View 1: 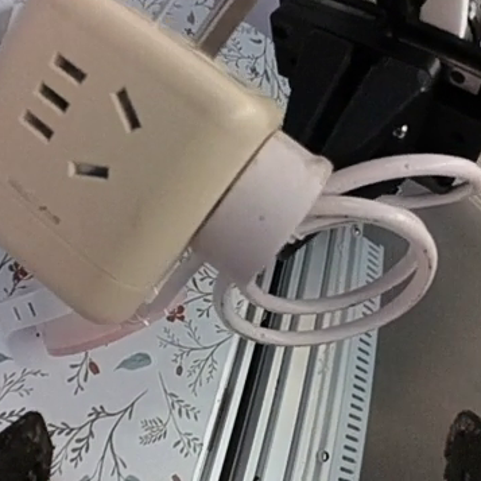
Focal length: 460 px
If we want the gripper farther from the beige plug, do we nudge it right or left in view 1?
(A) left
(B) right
B
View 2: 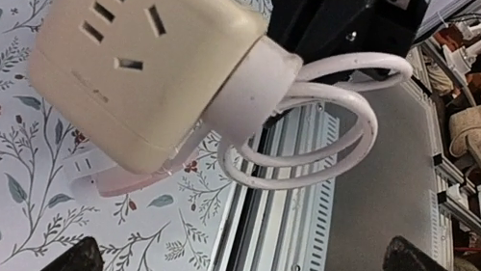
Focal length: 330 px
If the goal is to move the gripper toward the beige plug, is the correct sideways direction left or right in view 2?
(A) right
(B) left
B
